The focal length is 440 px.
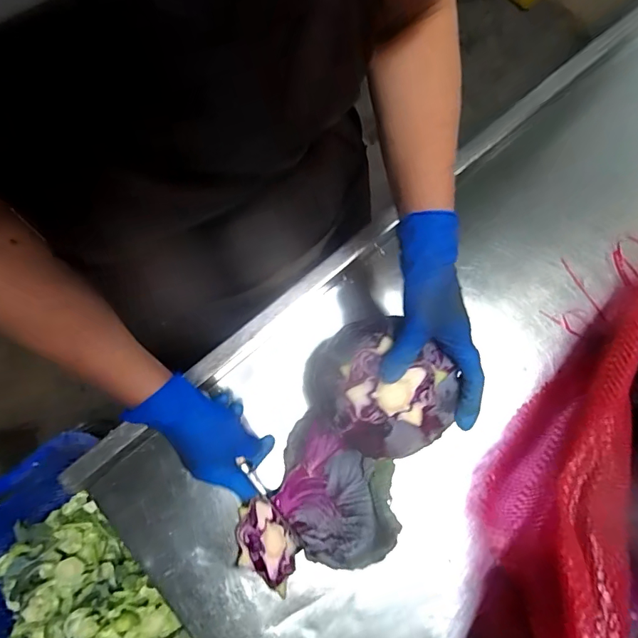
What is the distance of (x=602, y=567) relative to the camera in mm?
371

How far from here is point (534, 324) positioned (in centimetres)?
54.0

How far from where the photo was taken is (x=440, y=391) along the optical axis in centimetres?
38.9

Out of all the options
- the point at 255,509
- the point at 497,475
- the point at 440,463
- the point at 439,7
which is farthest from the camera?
the point at 440,463

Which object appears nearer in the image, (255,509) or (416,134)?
(416,134)

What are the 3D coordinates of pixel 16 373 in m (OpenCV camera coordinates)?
(-0.888, 0.160, 1.289)

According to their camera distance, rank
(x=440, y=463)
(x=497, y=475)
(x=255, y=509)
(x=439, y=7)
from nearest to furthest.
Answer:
(x=439, y=7) → (x=255, y=509) → (x=497, y=475) → (x=440, y=463)

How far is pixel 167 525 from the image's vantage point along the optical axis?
1.577 feet

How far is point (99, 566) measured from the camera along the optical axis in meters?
0.827

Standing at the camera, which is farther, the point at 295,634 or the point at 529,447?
the point at 529,447

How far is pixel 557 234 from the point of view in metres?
0.561

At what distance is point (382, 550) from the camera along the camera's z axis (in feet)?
1.439

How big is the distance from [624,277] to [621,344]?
14.5 centimetres

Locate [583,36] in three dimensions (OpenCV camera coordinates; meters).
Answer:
(0.968, -1.033, 1.610)

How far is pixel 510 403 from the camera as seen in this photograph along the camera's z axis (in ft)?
1.716

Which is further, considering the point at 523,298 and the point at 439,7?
the point at 523,298

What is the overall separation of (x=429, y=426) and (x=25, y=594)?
0.865 metres

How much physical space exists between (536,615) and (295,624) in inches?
9.31

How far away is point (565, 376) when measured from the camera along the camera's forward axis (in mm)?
535

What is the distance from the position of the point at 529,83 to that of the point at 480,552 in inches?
69.81

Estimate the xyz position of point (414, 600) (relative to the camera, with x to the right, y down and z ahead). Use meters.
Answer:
(0.102, 0.301, 0.471)

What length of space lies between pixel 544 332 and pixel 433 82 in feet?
1.073

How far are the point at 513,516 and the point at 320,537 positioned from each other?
0.202 metres
